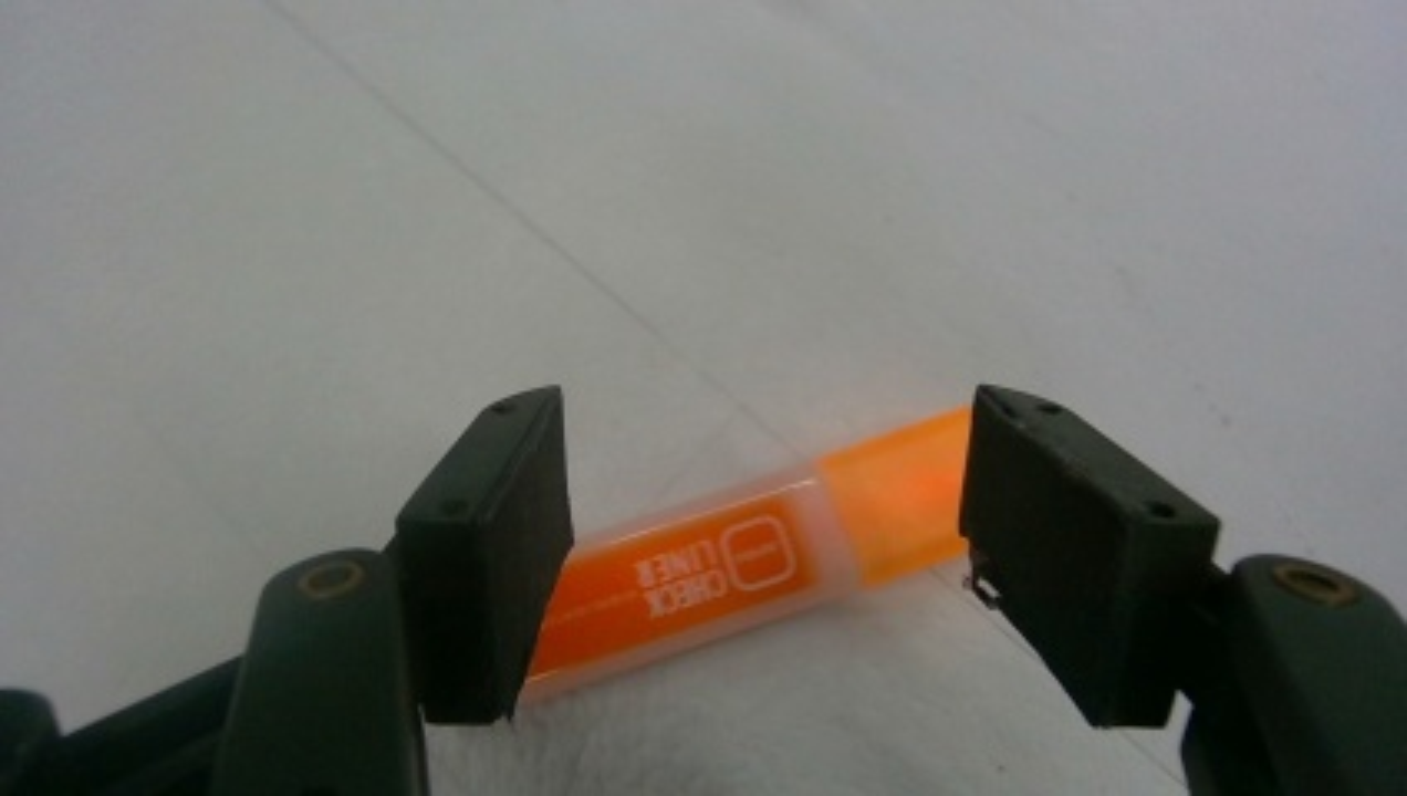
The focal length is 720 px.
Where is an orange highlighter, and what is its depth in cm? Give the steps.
Location: (827, 529)
Edges: (724, 492), (767, 621)
Size in the image = sqrt((767 - 724)^2 + (621 - 492)^2) = 136 px
Physical size: about 2.5 cm
Depth = focal length * physical size / size in the image = 720 * 2.5 / 136 = 13.2 cm
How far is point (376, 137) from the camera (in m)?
0.182
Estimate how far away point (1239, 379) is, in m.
0.164
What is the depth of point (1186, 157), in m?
0.183
